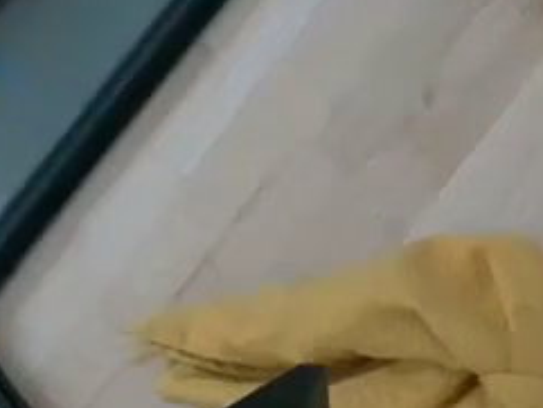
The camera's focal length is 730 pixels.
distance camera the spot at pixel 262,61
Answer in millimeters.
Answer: 442 mm
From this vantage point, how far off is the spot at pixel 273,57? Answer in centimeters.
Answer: 43.9 cm
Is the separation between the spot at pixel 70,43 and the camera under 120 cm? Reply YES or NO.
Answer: NO
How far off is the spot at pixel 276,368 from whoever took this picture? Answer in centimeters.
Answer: 31.7 cm
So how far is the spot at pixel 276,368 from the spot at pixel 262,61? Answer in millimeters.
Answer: 197 mm
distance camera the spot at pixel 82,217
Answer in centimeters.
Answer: 47.5 cm
